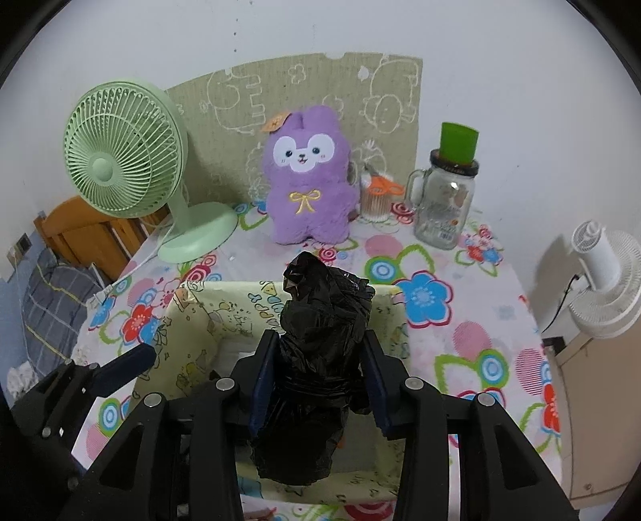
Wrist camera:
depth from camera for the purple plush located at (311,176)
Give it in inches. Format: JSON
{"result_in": 12.9}

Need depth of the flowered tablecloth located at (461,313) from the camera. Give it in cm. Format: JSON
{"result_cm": 27.2}

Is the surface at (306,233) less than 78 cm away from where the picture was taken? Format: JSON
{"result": true}

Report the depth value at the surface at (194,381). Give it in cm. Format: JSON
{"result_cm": 20.1}

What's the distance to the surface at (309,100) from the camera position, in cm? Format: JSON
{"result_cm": 33.7}

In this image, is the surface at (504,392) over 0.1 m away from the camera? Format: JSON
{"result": true}

